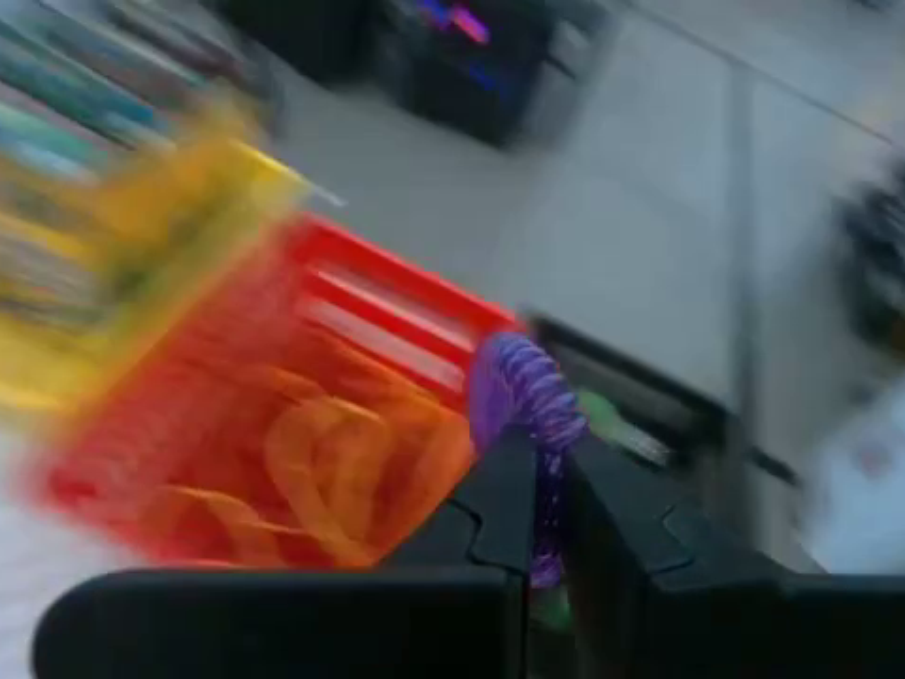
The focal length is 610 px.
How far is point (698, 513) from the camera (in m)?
0.07
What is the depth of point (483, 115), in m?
2.28
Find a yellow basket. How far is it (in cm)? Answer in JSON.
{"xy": [29, 368], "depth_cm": 23.7}
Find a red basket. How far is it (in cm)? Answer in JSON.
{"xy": [321, 310], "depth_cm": 29.0}
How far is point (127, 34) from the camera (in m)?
0.23
